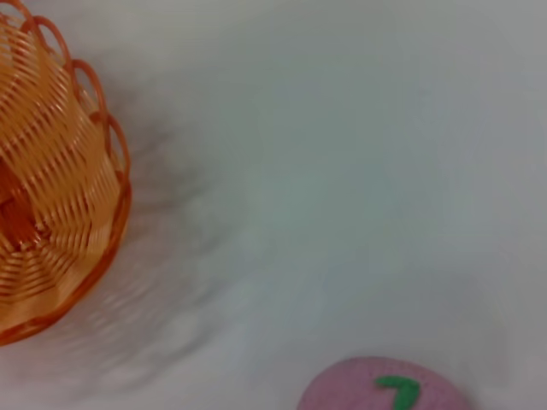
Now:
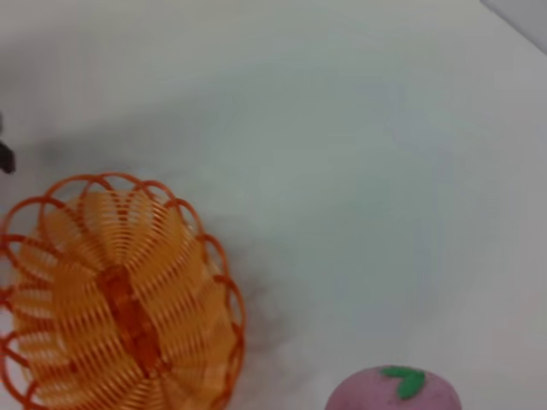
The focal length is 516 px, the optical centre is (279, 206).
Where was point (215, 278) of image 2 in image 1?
[92, 117]
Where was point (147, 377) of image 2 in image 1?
[18, 249]
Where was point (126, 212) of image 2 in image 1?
out of view
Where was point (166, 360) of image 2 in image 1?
[41, 227]
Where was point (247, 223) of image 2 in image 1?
[144, 58]
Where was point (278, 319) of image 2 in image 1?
[187, 171]
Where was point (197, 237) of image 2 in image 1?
[65, 67]
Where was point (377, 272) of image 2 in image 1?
[310, 108]
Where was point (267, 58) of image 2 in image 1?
out of view
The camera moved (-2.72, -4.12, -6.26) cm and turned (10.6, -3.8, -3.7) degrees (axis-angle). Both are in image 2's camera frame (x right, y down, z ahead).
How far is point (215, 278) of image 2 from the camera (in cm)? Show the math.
In image 1: (92, 117)
Lens distortion: small
With the camera's turn undone = (92, 117) rotated by (-10.6, 3.8, 3.7) degrees = (135, 204)
Shift in x = 135 - 215 = -80 px
Pixels from centre = 135 - 279 = -144 px
Depth = (focal length * move right - pixels from centre * move ahead) / shift = (516 * (-2.72) - (-144) * (-6.26)) / (-80) = (-1403.52 - 901.44) / (-80) = -2304.96 / (-80) = 28.8 cm
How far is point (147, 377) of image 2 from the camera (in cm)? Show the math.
In image 1: (18, 249)
Lens distortion: small
With the camera's turn undone = (18, 249) rotated by (-10.6, 3.8, 3.7) degrees = (47, 329)
Shift in x = 47 - 147 = -100 px
Pixels from centre = 47 - 279 = -232 px
Depth = (focal length * move right - pixels from centre * move ahead) / shift = (516 * (-2.72) - (-232) * (-6.26)) / (-100) = (-1403.52 - 1452.32) / (-100) = -2855.84 / (-100) = 28.6 cm
